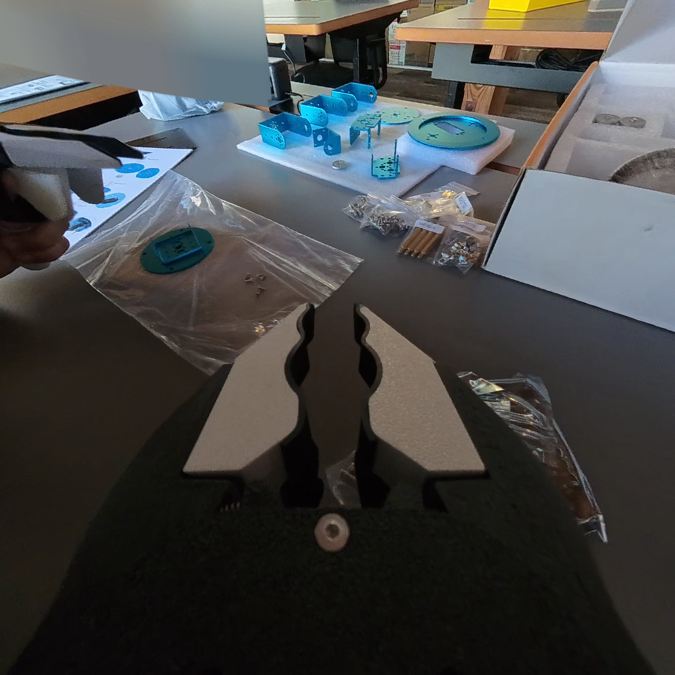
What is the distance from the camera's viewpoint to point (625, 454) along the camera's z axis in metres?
0.16

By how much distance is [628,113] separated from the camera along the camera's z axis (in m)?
0.27

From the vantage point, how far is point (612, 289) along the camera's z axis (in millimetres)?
207

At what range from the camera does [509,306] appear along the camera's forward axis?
231 mm

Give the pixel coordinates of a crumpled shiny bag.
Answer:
[529, 419]

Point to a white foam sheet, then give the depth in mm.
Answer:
(456, 160), 361 mm

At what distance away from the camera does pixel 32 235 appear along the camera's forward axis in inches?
10.17

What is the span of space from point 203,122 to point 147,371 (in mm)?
590

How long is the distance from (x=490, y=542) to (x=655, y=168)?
30.5 centimetres

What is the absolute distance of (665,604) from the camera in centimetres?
12.4

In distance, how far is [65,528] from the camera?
0.530ft

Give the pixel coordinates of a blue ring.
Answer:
(452,129)

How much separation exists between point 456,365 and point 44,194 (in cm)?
34.3

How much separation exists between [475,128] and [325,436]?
1.511ft

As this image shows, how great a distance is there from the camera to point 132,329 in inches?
9.82

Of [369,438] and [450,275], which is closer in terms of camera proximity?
[369,438]

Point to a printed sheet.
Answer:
(146, 171)

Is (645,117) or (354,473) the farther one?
(645,117)

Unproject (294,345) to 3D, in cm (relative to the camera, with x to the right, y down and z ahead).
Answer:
(-1.6, 0.3, 10.3)

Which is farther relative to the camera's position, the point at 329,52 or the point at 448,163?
the point at 329,52

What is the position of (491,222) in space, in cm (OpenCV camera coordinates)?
(16.3, -12.2, 29.9)
